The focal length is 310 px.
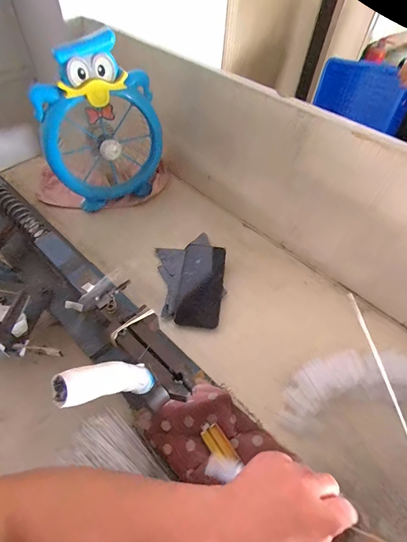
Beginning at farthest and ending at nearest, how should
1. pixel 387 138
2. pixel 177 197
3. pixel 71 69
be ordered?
pixel 177 197 > pixel 71 69 > pixel 387 138

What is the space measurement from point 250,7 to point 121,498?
1775mm

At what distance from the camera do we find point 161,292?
564mm

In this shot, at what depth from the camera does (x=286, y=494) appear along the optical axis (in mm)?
258

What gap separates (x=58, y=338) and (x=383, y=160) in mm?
561

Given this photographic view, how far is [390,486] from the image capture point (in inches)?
15.80

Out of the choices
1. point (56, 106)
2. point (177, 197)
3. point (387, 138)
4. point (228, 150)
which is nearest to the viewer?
point (387, 138)

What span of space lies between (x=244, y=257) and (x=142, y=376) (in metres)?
0.384

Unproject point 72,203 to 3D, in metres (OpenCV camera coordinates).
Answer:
(-0.321, -0.166, 0.762)

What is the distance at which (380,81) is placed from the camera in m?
1.425

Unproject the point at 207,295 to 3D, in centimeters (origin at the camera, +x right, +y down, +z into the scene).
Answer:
(0.8, 4.4, 56.4)

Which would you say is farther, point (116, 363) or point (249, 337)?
point (249, 337)

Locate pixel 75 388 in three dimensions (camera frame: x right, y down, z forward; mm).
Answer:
(-95, 87, 230)

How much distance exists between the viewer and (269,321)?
0.554 metres

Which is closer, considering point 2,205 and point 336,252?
point 336,252

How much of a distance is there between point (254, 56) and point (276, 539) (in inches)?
75.59

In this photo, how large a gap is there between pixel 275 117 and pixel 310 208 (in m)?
0.168

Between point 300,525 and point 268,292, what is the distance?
0.377 meters

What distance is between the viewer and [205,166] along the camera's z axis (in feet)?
2.202

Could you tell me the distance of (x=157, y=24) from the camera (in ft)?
3.547

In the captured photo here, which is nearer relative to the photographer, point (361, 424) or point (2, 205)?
point (361, 424)

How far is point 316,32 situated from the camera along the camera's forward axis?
5.956 ft

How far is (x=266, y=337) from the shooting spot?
1.771 feet
